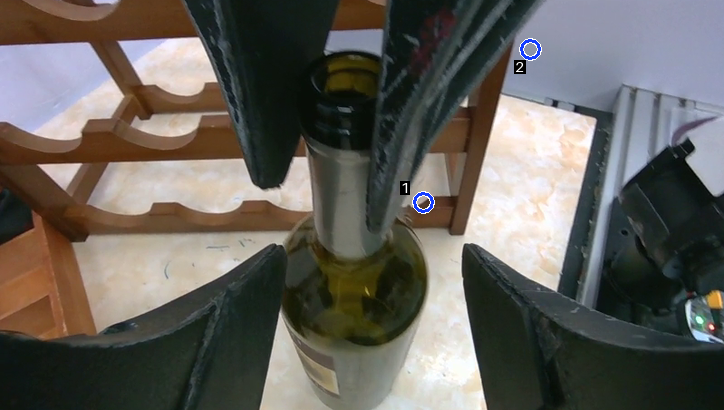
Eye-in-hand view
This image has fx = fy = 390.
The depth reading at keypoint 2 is fifty-six centimetres.
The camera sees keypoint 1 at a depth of forty centimetres.
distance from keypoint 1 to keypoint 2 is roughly thirty-three centimetres
